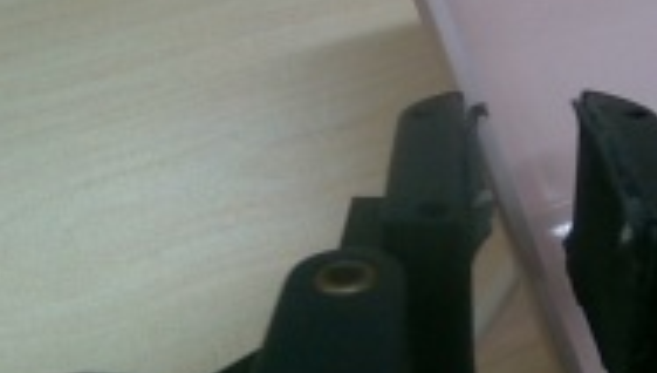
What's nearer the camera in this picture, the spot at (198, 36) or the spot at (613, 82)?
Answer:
the spot at (613, 82)
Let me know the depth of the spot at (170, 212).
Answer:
0.21 meters
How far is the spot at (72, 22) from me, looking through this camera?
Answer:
0.21 meters
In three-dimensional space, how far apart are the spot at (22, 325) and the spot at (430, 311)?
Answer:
0.15 meters
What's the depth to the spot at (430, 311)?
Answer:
0.08 meters
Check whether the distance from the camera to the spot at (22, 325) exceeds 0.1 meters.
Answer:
yes
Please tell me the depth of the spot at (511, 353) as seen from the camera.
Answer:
0.21 meters
